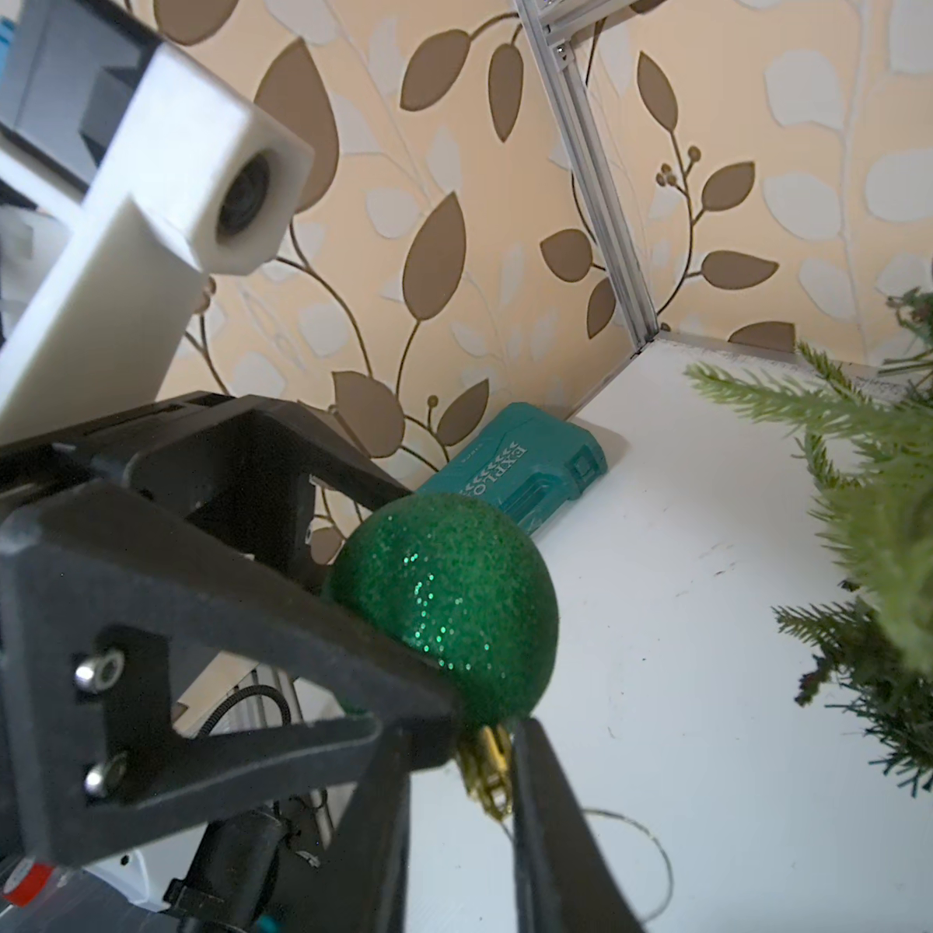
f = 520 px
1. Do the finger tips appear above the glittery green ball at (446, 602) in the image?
No.
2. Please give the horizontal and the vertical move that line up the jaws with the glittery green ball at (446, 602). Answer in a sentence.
The lateral and vertical move bringing the gripper in line with the glittery green ball at (446, 602) is 0.001 m to the left and 0.010 m up.
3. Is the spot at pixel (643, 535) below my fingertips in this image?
No.
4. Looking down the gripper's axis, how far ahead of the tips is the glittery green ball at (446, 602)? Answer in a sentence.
The approach depth from the fingertips to the glittery green ball at (446, 602) is about 0.028 m.
